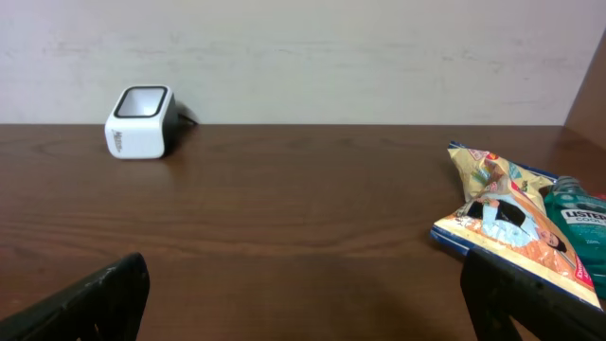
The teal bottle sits 39.7 cm from the gripper's fingertips.
